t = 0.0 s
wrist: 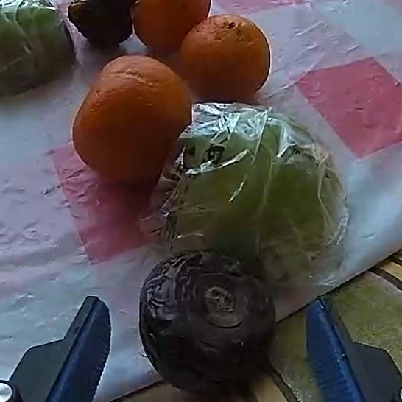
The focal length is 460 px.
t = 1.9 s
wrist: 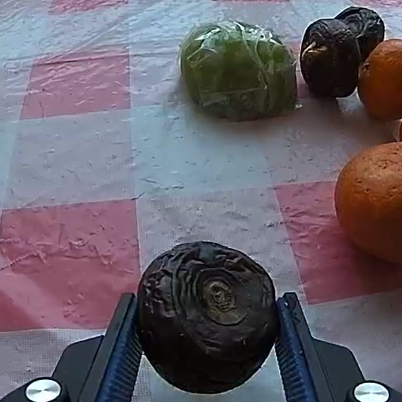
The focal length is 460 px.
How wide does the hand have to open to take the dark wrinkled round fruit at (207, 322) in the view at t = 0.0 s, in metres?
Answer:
~0.037 metres
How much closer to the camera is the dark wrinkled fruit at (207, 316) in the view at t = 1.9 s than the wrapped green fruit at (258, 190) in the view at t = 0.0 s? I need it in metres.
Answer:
0.025 metres
